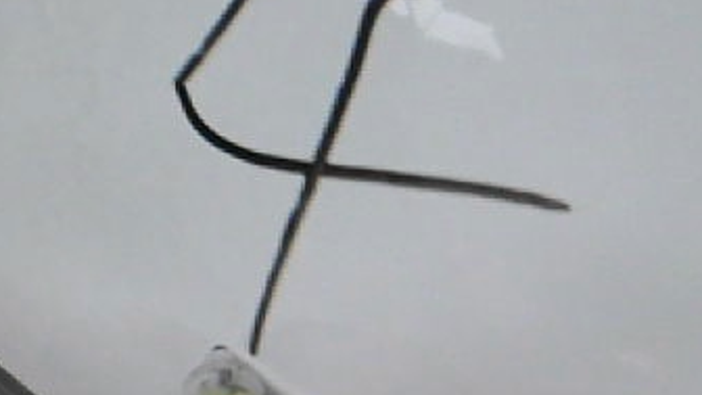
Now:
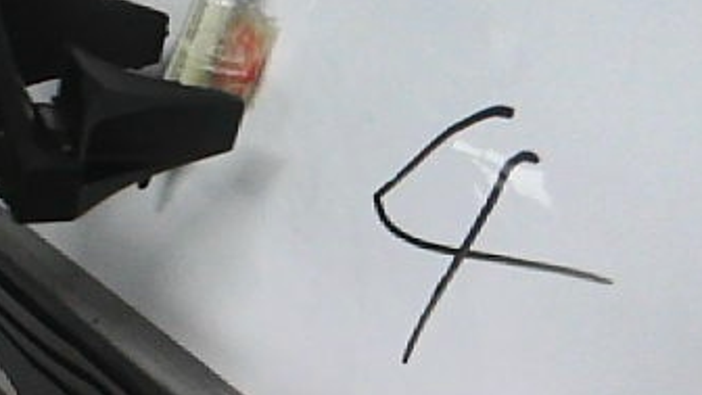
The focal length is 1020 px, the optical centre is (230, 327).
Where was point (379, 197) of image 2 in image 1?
[183, 84]
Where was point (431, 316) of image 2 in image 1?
[282, 278]
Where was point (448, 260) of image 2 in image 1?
[297, 182]
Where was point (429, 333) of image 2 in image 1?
[282, 306]
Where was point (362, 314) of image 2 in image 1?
[182, 276]
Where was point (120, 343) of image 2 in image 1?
out of view
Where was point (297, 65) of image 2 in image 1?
out of view
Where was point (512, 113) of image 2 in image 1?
out of view
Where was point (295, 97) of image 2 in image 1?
out of view
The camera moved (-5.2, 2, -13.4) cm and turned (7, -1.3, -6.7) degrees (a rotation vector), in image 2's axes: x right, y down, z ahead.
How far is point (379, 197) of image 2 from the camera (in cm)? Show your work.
In image 1: (183, 84)
Lens distortion: small
With the camera's turn undone = (183, 84) rotated by (-7, 1.3, 6.7) degrees = (228, 210)
Parallax in x = 228 - 379 = -151 px
Pixels from centre = 228 - 230 = -2 px
Depth = (focal length * move right - pixels from centre * move ahead) / parallax = (1020 * (-5.2) - (-2) * (-13.4)) / (-151) = (-5304 - 26.8) / (-151) = -5330.8 / (-151) = 35.3 cm
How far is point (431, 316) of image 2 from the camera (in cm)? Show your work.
In image 1: (282, 278)
Lens distortion: small
With the camera's turn undone = (282, 278) rotated by (-7, 1.3, 6.7) degrees = (303, 410)
Parallax in x = 303 - 431 = -128 px
Pixels from centre = 303 - 230 = 73 px
Depth = (focal length * move right - pixels from centre * move ahead) / parallax = (1020 * (-5.2) - 73 * (-13.4)) / (-128) = (-5304 - (-978.2)) / (-128) = -4325.8 / (-128) = 33.8 cm
